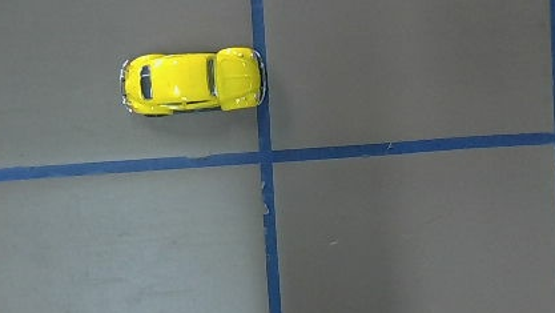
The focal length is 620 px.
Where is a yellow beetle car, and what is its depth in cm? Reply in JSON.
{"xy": [186, 83], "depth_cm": 45.9}
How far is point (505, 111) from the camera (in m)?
0.501
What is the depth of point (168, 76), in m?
0.459
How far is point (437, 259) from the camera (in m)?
0.506
